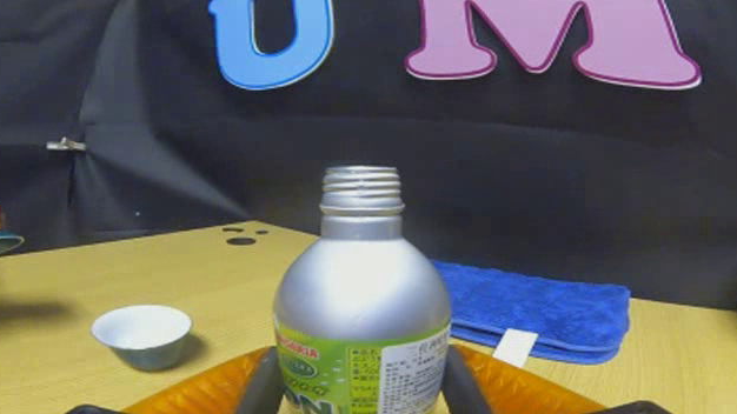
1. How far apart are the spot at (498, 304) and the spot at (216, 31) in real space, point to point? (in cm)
72.0
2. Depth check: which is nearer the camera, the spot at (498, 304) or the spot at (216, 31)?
spot at (498, 304)
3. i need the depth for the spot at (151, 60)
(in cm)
55.9
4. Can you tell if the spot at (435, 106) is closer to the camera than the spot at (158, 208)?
yes
